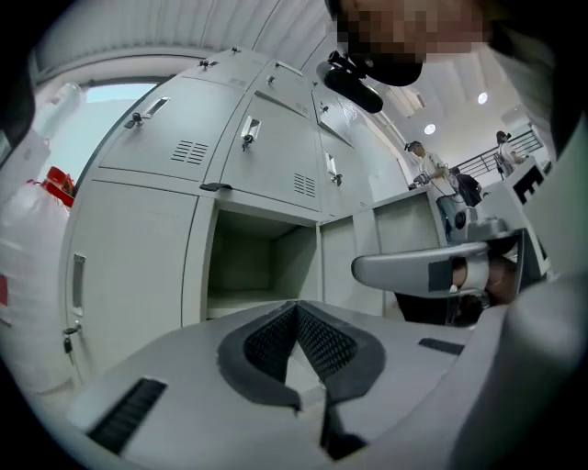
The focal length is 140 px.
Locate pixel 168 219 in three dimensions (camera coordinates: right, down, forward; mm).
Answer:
(-212, -25, 184)

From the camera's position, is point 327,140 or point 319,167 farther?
point 327,140

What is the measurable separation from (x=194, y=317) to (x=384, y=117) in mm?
5360

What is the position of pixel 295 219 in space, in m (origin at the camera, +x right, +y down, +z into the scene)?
(0.001, -0.036, 0.331)

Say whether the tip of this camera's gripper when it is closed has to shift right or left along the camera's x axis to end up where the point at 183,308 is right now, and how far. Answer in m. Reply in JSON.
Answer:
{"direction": "left", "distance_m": 0.181}

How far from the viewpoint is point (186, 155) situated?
21.8 cm

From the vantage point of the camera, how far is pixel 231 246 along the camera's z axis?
0.580 meters

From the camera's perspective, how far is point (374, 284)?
0.100m

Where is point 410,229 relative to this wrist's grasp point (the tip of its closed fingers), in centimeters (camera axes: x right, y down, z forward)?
(19.0, -6.2, 8.7)

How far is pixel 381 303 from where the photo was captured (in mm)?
203

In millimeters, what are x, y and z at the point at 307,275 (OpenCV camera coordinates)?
(36, 117, 383)

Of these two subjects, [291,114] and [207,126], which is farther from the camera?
[291,114]

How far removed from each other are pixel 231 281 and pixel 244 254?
0.131 meters

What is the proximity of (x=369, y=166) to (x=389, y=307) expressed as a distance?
0.694 meters

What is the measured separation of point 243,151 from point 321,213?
0.821ft

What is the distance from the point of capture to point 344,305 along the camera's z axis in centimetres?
26.0

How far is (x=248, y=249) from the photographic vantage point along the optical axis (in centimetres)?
61.5

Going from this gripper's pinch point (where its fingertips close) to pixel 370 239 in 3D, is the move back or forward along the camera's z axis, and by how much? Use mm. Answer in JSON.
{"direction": "forward", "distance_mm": 133}

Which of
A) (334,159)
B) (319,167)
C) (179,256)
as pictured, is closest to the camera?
(179,256)

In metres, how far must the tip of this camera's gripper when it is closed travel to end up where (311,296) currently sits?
0.265

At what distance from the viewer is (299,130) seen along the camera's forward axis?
1.390 ft

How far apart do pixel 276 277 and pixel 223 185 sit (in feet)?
1.430

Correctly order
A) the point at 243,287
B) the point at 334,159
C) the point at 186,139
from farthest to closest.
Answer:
the point at 243,287
the point at 334,159
the point at 186,139

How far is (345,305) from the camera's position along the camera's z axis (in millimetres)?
259

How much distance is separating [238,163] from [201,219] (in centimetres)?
15.0

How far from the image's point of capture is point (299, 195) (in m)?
0.342

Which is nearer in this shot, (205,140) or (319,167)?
(205,140)
